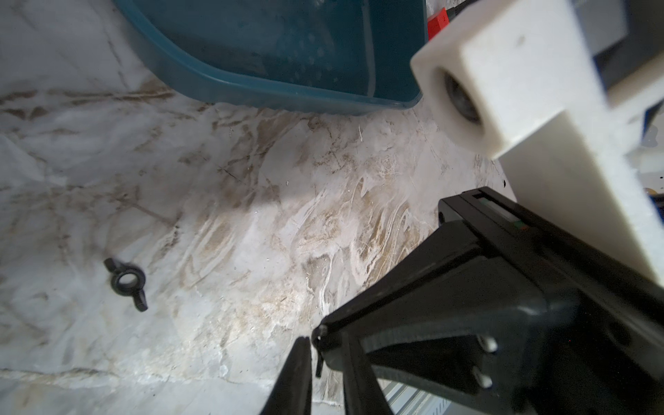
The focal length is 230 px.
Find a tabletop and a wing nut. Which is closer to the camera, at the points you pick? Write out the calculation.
Tabletop: pixel (251, 222), depth ≈ 19.0 cm
Wing nut: pixel (126, 284), depth ≈ 14.2 cm
Compare the depths: 14.2 < 19.0
Answer: wing nut
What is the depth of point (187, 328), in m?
0.164
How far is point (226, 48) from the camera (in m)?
0.171
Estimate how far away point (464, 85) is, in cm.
5.3
